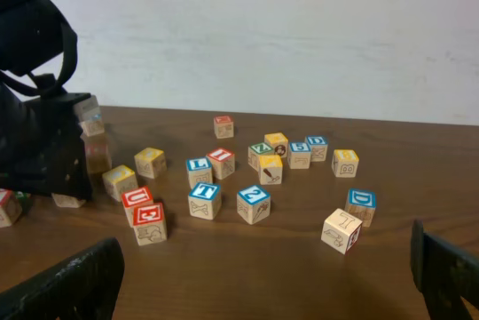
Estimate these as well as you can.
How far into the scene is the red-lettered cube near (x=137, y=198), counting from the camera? 32.4cm
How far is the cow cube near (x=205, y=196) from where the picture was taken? 33.0cm
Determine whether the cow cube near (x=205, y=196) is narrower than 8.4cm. yes
